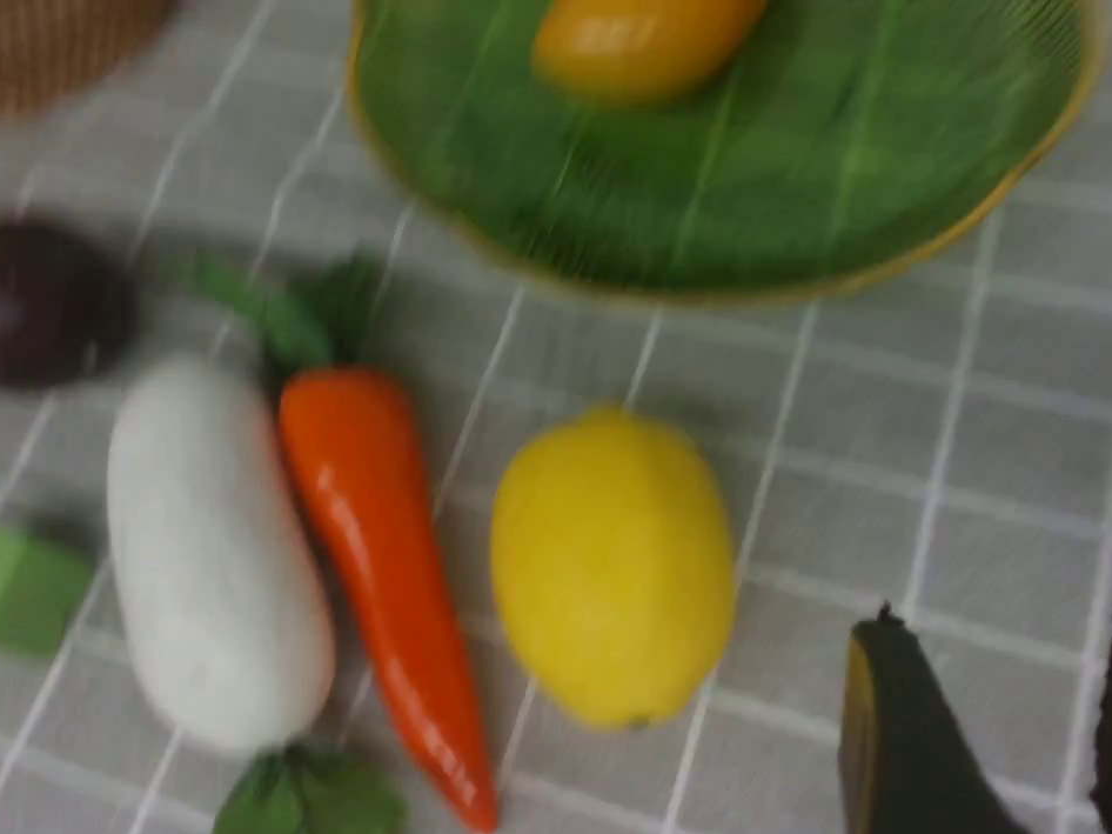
[request] On the horizontal interval spanning the centers of the lemon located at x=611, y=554 and the radish, which end, left or right, is the radish at?
[reply] left
[request] Going straight to the radish from the lemon, does the wrist move toward the image's right or left side?
[reply] left
